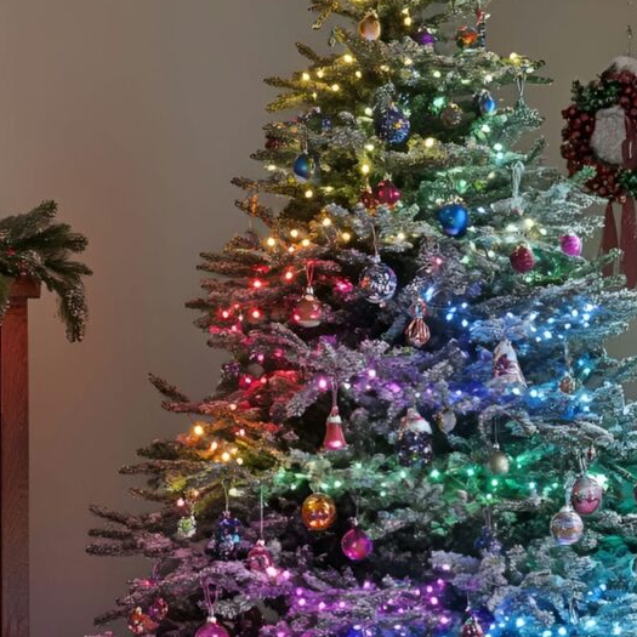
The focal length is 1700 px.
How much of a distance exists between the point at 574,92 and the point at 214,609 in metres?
1.84

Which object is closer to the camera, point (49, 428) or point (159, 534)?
point (159, 534)

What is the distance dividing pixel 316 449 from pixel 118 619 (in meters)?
0.89

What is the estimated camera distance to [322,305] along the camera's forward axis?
11.9 ft

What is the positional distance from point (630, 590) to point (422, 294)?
2.55ft

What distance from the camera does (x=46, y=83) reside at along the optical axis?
452cm

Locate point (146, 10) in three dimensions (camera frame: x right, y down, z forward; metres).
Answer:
(-0.47, -0.84, 4.71)

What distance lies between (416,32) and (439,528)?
1080 millimetres

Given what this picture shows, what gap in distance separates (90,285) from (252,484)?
1.22 m

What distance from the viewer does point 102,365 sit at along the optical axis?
180 inches

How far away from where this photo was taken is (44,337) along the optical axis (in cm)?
450

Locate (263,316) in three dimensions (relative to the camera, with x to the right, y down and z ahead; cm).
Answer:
(-12, 0, 375)

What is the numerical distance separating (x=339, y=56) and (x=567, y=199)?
1.94 ft

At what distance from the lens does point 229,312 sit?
12.2 ft

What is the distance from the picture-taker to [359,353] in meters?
3.51

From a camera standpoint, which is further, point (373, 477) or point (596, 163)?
point (596, 163)

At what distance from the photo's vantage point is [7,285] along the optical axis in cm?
388

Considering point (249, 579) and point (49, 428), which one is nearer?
point (249, 579)

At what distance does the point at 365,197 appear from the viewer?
3.64m

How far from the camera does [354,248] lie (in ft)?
12.0

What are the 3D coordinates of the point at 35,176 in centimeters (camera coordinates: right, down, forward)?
(-73, -37, 449)
